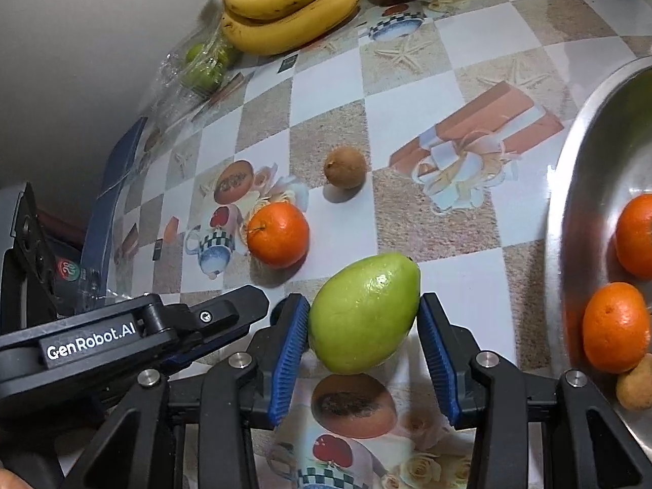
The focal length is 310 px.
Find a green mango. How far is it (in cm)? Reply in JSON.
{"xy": [365, 311], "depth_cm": 10.5}
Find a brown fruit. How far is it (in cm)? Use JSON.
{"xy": [345, 164], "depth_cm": 17.4}
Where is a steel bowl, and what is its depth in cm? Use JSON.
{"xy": [607, 155], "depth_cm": 11.1}
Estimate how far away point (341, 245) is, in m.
0.18
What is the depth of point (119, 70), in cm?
40.4
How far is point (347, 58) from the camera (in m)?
0.23
